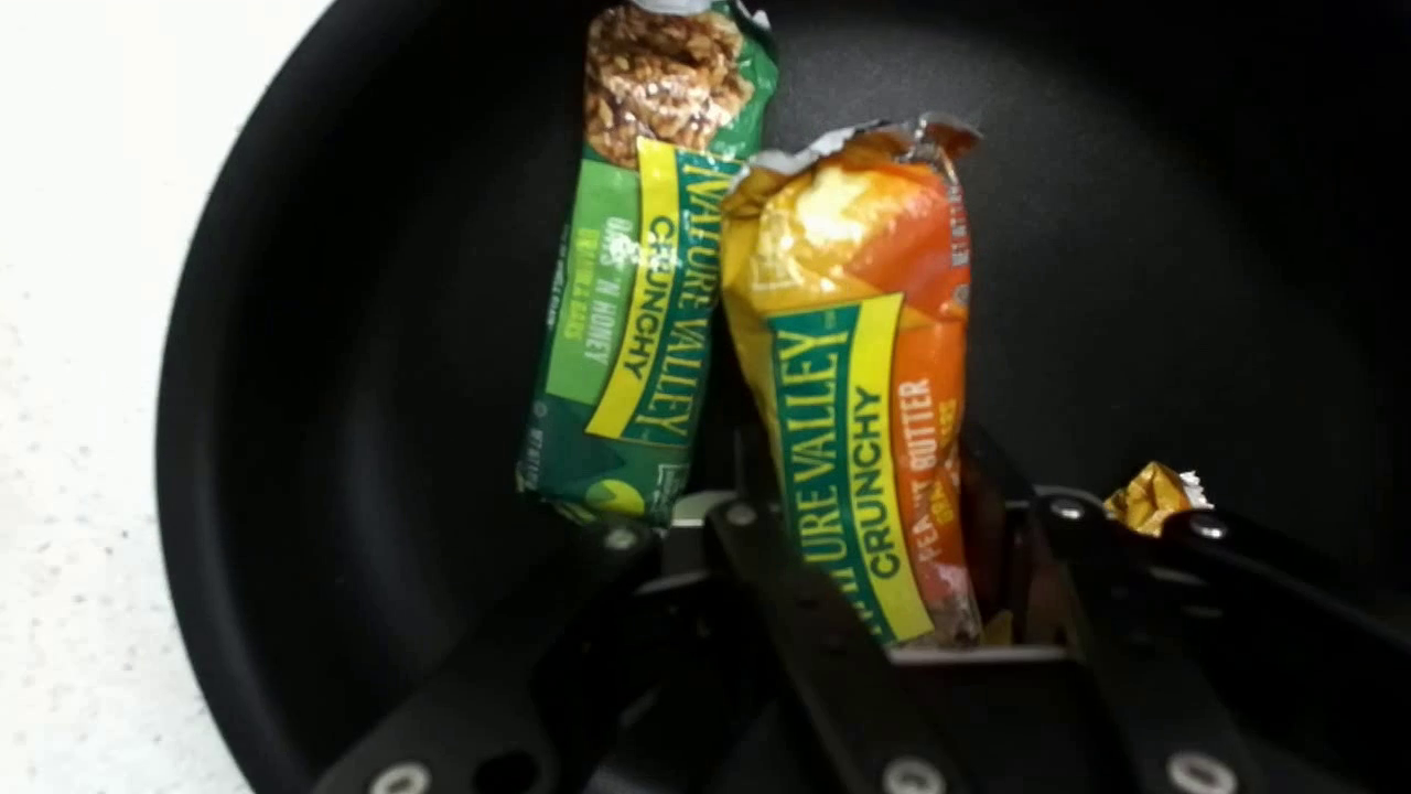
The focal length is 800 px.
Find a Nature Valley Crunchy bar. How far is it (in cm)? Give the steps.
Location: (844, 257)
Endpoints: (747, 381), (962, 379)
Apparent span = √((962 - 747)² + (381 - 379)²) = 215 px
Actual span ≈ 3.7 cm
Depth = focal length × actual span / apparent span = 800 × 3.7 / 215 = 13.8 cm
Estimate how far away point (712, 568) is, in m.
0.12
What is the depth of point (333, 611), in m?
0.19
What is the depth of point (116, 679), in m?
0.24
